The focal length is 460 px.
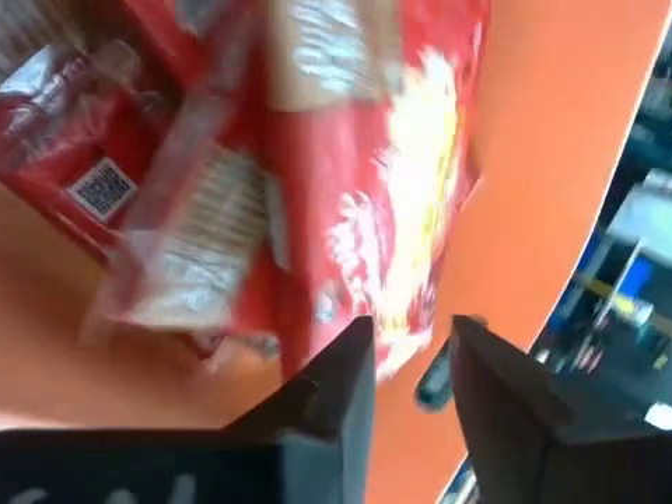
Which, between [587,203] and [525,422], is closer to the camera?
[525,422]

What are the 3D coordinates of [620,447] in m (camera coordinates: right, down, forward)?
(0.028, 0.019, 0.042)

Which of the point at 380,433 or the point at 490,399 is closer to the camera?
the point at 490,399

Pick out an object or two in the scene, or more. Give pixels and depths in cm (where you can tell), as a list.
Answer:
- red bag (377, 182)
- orange wall (560, 154): 16.7 cm

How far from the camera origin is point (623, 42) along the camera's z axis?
0.120 metres

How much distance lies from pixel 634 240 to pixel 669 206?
1.244 feet

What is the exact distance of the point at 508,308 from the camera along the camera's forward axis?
0.237 meters

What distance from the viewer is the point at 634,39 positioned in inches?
4.61

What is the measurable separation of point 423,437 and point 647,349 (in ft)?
8.794

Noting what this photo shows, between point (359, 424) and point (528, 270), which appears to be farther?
point (528, 270)

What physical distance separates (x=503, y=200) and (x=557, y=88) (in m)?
0.075

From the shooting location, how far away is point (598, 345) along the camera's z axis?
239.1cm

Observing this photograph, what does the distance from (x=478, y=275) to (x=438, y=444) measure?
9.1 cm

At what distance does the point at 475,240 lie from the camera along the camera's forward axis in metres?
0.245

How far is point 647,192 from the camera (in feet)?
11.954

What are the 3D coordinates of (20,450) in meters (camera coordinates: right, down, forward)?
(-0.024, 0.015, 0.037)

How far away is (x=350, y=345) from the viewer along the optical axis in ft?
0.287

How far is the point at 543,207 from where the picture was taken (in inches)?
7.72
